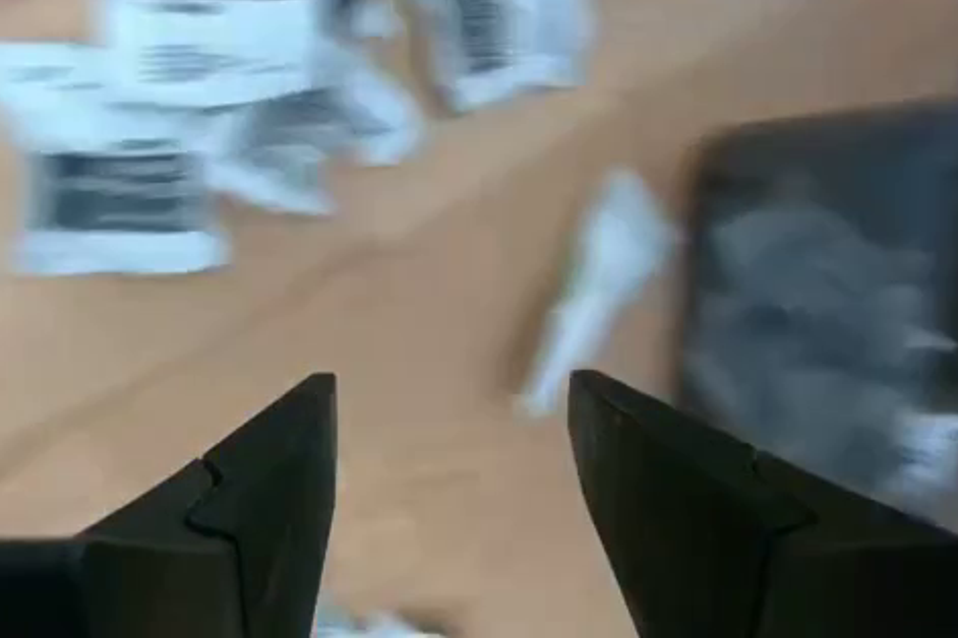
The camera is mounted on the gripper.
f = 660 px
After giving the photo a quarter turn to the right, is the gripper below or above the packets located at <118, 212>?
Answer:
Below
Scanning the photo from left to right, which object comes up first: the pale strip located at <596, 293> or the packets located at <118, 212>?
Answer:
The packets
